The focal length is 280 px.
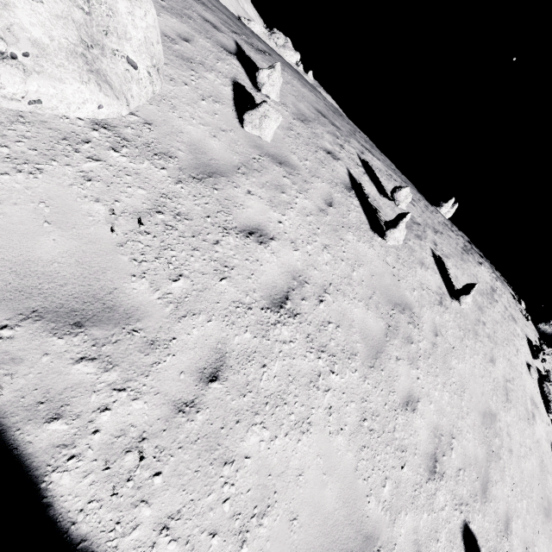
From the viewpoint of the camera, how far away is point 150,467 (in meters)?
2.38

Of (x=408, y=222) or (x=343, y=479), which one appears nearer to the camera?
(x=343, y=479)

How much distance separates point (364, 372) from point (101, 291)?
395cm

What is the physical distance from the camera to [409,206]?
972 cm

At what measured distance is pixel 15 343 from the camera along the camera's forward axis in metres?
2.16

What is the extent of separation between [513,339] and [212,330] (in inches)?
568

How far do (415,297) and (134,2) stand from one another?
24.6ft

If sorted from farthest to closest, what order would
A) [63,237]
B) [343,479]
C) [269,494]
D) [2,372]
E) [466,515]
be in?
1. [466,515]
2. [343,479]
3. [269,494]
4. [63,237]
5. [2,372]

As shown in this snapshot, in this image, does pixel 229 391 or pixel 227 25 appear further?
pixel 227 25

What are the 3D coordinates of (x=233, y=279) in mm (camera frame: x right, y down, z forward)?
(-564, 51, 3648)

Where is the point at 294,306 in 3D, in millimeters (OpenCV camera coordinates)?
(279, 460, 4148)

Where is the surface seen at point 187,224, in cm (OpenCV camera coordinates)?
(-113, -66, 354)

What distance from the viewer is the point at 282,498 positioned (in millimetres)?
3000

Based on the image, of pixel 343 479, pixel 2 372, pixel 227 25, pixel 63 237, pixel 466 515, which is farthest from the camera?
pixel 227 25

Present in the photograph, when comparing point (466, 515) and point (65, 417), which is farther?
point (466, 515)

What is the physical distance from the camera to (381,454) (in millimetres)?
4164

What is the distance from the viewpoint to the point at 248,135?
5129mm

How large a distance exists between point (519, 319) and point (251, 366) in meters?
18.8

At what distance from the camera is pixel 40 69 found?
274cm

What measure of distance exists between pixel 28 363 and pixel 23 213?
1.35 m

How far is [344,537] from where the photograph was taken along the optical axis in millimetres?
3314

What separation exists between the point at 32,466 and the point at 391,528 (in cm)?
436

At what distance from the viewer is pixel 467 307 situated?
840 centimetres
